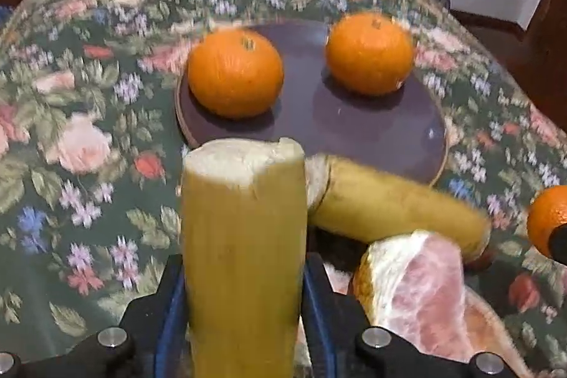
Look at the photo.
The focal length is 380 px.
Seen from the camera, of the small orange @ (233, 68) and the dark round plate @ (395, 133) the further one is the dark round plate.
In reality, the small orange @ (233, 68) is 6.2 cm wide.
Measured in 3D, the distance from the small orange @ (233, 68) to the dark round plate @ (395, 133) is 12.7 cm.
